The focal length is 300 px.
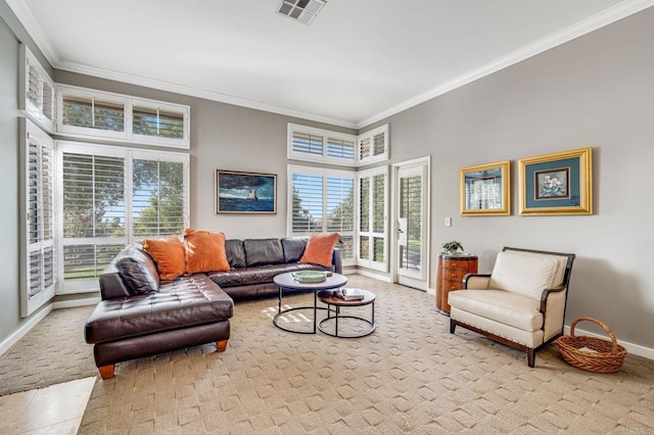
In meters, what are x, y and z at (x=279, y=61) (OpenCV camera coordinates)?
(-0.62, -2.04, 3.97)

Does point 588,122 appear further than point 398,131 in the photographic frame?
No

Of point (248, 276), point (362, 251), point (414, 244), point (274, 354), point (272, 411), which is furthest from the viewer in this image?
point (362, 251)

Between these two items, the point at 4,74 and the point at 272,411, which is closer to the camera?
the point at 272,411

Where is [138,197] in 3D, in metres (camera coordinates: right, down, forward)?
(-2.78, -0.29, 4.48)

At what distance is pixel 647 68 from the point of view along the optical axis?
9.02 ft

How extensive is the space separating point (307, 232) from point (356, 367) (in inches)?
145

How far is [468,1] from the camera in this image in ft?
9.29

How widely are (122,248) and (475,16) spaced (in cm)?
524

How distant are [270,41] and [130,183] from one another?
284 centimetres

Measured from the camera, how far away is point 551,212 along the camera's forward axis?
3.34 metres

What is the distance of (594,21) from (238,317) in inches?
196

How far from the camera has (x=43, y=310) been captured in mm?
3676

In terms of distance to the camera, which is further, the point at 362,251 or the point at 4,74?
the point at 362,251

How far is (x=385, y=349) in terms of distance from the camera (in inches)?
112

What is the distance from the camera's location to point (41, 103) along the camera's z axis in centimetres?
355

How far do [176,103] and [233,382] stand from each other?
4.28 m

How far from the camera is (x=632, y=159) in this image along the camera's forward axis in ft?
9.27

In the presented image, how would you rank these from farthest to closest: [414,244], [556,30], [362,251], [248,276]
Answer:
1. [362,251]
2. [414,244]
3. [248,276]
4. [556,30]

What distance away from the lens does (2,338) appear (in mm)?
2738

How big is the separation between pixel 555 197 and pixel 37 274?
5827mm

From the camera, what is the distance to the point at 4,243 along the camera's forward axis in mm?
2791

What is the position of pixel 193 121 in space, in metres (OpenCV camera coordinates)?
(-2.16, -1.57, 4.93)
